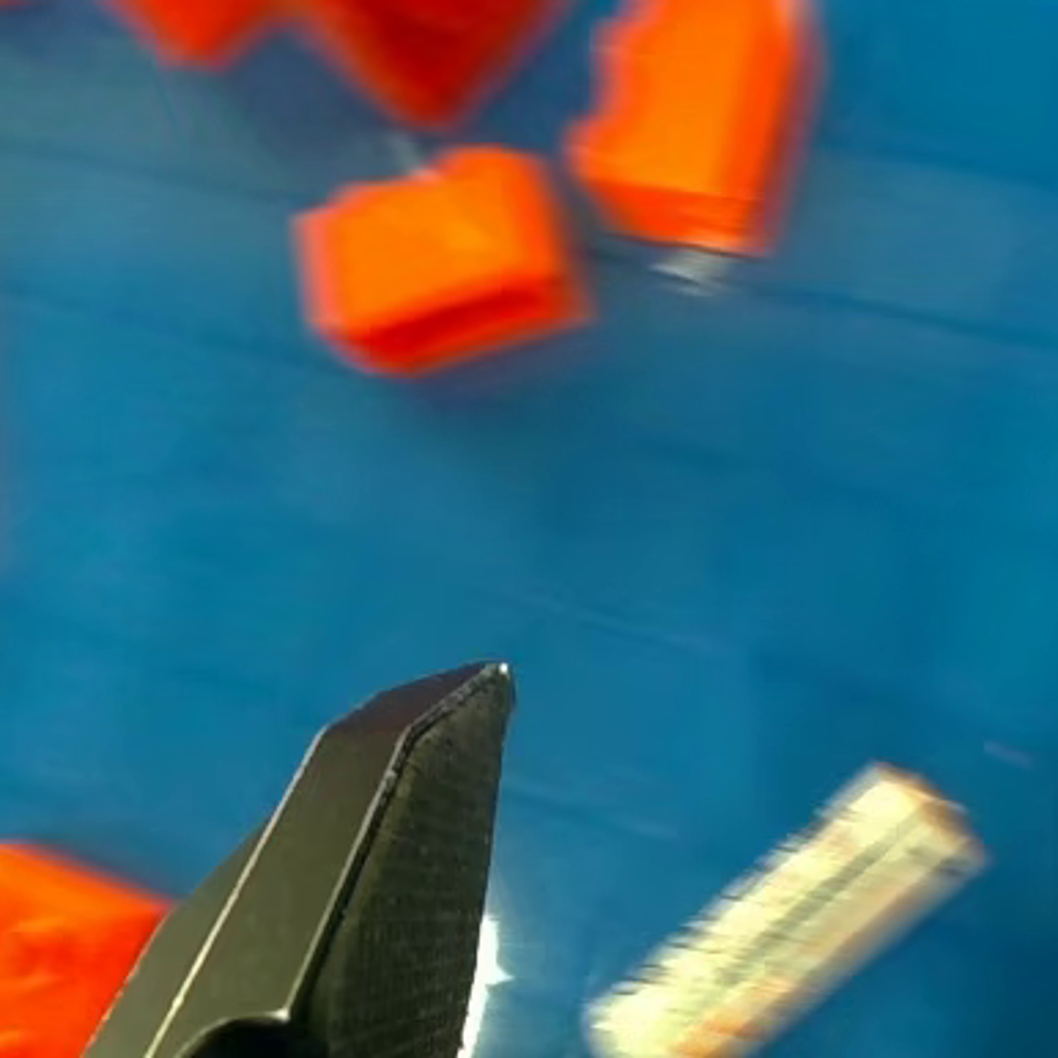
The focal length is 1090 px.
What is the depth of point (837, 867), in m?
0.137
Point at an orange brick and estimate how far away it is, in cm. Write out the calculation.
Pixel: (437, 267)
Edges: (405, 178), (463, 358)
Apparent size = sqrt((463 - 405)^2 + (358 - 178)^2) = 189 px
Actual size ≈ 2.6 cm
Depth = focal length * actual size / apparent size = 1090 * 2.6 / 189 = 15.0 cm
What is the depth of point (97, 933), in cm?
14.7
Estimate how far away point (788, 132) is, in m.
0.157
